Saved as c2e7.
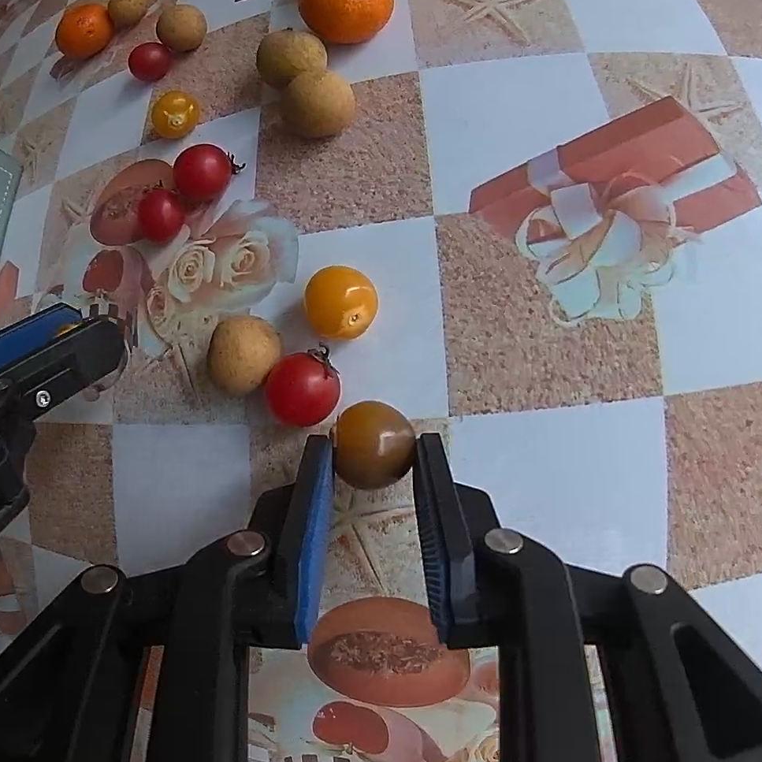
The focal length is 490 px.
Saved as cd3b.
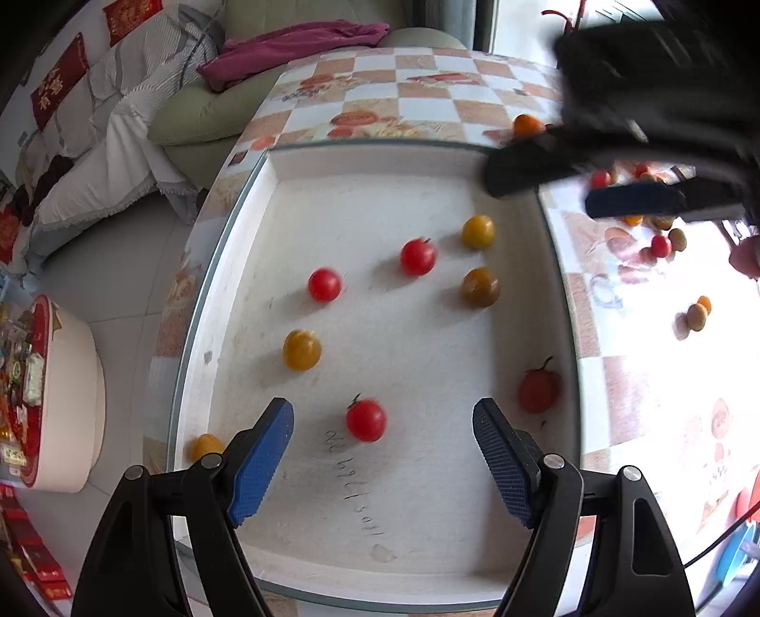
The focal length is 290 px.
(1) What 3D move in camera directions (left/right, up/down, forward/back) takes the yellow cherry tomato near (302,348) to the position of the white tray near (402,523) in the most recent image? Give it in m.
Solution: right by 0.052 m / down by 0.091 m / back by 0.021 m
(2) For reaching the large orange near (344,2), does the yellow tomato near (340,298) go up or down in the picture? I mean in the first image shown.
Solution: up
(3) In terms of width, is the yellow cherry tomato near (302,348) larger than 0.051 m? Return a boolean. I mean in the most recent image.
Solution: false
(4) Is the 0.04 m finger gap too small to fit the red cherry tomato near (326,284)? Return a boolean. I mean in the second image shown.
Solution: false
